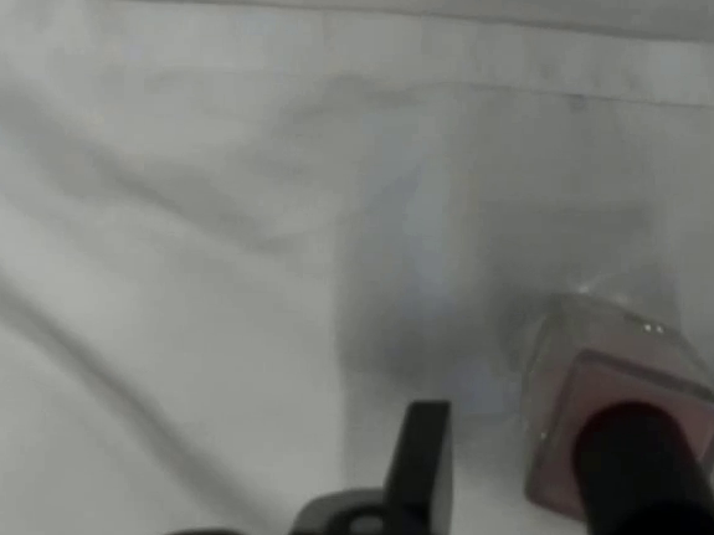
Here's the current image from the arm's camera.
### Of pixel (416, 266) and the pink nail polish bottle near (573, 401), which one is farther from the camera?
Between the pink nail polish bottle near (573, 401) and pixel (416, 266), the more distant from the lens is pixel (416, 266).

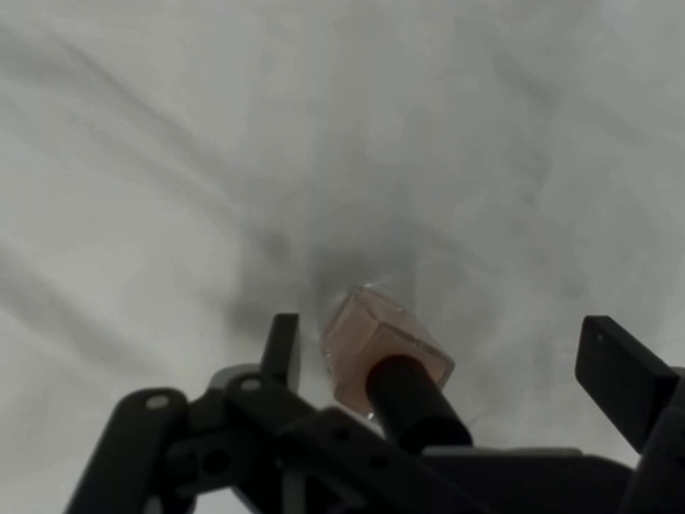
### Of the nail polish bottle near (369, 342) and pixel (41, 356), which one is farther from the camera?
Between pixel (41, 356) and the nail polish bottle near (369, 342), the more distant from the lens is pixel (41, 356).

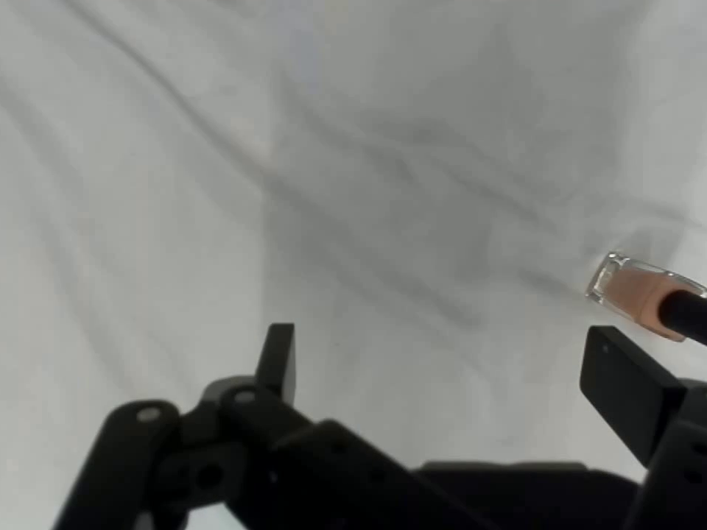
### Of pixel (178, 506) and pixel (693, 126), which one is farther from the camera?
Between pixel (693, 126) and pixel (178, 506), the more distant from the lens is pixel (693, 126).

